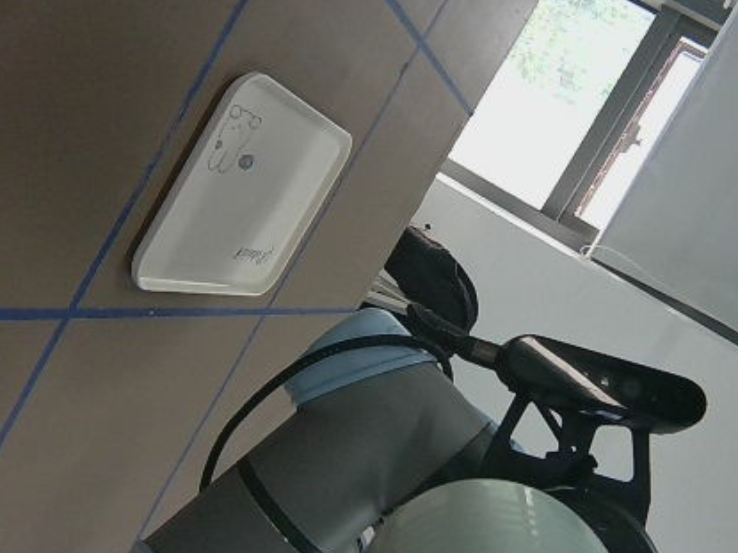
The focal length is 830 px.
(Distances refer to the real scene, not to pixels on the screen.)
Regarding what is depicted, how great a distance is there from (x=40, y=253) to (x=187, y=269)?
0.696 ft

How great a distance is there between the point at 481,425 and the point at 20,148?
346 millimetres

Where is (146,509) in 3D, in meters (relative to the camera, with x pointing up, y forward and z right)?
(-0.309, 1.113, -0.293)

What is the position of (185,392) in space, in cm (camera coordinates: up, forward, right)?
(-13.9, 100.7, -21.8)

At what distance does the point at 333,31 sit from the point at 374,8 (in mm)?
72

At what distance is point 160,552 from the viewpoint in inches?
17.90

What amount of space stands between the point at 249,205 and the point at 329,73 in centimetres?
16.1

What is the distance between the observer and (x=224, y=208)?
829mm

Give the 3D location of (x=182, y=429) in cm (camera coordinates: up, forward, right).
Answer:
(-19.3, 106.0, -23.4)

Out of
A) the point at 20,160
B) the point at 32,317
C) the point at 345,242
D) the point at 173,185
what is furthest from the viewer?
the point at 345,242

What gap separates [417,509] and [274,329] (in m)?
0.911

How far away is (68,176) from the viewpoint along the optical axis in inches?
24.02

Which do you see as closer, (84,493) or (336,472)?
(336,472)

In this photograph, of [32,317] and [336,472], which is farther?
[32,317]

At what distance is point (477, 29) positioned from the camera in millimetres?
1184

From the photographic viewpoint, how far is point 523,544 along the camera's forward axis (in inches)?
8.94

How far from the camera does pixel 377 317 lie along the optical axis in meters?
0.493

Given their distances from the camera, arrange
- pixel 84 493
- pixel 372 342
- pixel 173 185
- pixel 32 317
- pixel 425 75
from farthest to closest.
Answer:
pixel 425 75, pixel 84 493, pixel 173 185, pixel 32 317, pixel 372 342

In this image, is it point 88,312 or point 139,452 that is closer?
point 88,312

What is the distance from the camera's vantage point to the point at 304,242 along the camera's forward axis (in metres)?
1.066

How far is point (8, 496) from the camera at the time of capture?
2.574 ft

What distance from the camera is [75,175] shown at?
617mm

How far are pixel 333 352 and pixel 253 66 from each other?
354 millimetres
